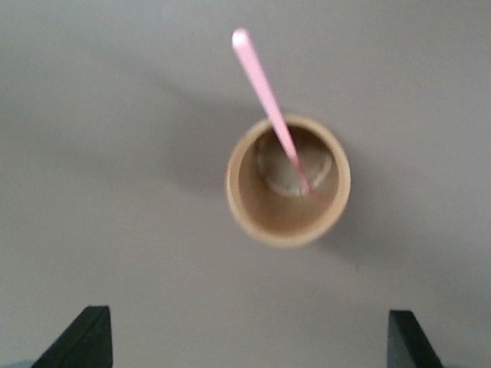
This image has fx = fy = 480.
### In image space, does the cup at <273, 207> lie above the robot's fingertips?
yes

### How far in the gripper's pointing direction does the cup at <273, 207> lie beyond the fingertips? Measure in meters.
0.216 meters

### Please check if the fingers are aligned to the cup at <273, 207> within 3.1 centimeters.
yes

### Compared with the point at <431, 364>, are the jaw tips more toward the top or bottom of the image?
top

